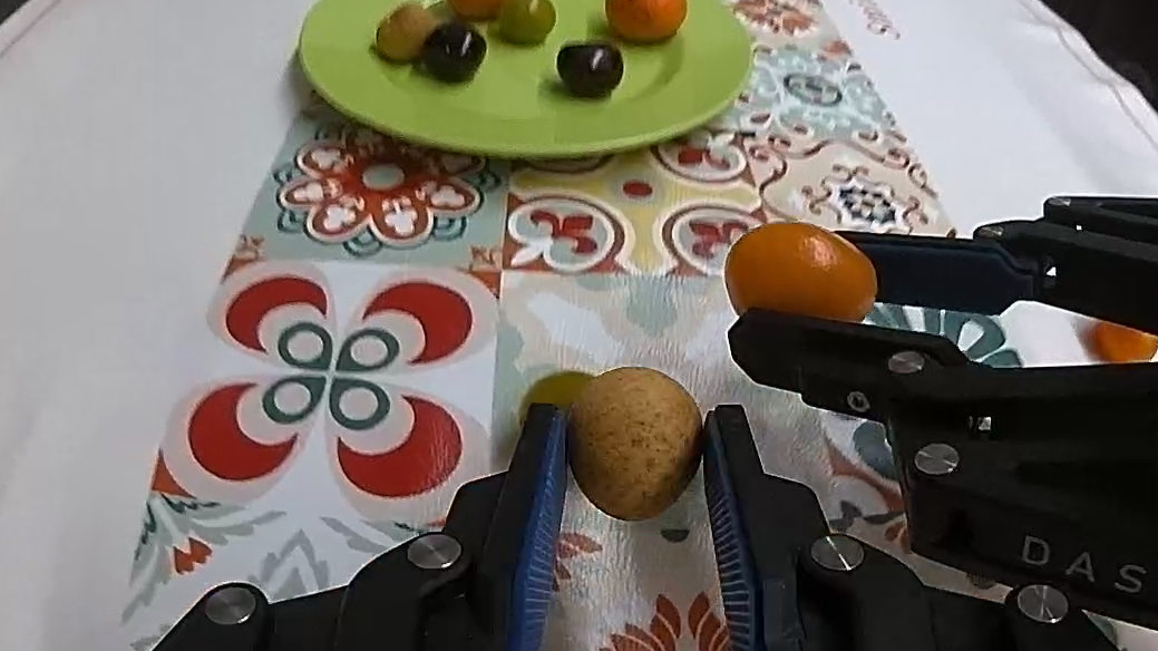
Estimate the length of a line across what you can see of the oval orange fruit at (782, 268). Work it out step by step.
Real size ≈ 3.7 cm
Edges: (726, 264), (875, 275)
Apparent size = √((875 − 726)² + (275 − 264)²) = 149 px
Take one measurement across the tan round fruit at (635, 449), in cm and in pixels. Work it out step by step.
Real size ≈ 2.7 cm
Edges: (635, 368), (635, 520)
Apparent size = 520 − 368 = 152 px
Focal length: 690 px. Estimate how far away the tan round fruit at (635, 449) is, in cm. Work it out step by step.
Distance = focal length × real size ÷ apparent size = 690 × 2.7 ÷ 152 = 12.3 cm
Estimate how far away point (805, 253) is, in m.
0.155
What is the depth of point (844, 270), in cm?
15.6
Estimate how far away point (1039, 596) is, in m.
0.063
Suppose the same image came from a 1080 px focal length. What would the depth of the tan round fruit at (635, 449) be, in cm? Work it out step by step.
Distance = focal length × real size ÷ apparent size = 1080 × 2.7 ÷ 152 = 19.2 cm
